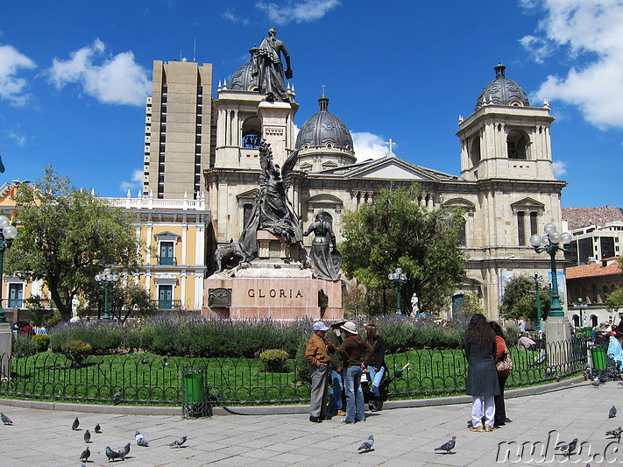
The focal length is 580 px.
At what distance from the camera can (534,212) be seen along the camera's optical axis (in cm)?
4878

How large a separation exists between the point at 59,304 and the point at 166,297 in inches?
563

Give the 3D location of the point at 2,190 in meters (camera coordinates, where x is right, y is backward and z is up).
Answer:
(-21.72, -40.16, 3.01)

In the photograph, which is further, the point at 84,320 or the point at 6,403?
the point at 84,320

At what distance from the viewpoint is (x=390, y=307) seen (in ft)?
137

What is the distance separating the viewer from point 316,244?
1547 centimetres

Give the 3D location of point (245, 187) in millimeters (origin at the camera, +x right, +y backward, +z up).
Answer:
(-5026, -43970, 3550)

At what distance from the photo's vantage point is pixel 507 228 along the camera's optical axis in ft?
158

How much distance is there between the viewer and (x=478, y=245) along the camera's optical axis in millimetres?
49377

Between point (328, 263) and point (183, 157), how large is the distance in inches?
2632

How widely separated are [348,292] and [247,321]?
98.3 feet

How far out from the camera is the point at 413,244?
36837 millimetres

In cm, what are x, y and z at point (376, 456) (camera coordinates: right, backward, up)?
(73, -653, -252)

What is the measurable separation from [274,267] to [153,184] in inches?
2640

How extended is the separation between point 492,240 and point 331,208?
536 inches

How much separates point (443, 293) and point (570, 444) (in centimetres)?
3352

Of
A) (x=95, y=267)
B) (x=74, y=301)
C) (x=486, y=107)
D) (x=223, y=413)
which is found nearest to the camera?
(x=223, y=413)

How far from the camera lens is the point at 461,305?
44.2 m

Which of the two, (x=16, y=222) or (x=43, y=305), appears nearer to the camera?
(x=16, y=222)

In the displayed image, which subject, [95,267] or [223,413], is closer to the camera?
[223,413]

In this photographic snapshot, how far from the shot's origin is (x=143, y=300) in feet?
116

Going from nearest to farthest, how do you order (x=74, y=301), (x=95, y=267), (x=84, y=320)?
1. (x=84, y=320)
2. (x=95, y=267)
3. (x=74, y=301)

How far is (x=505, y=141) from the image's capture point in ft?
160
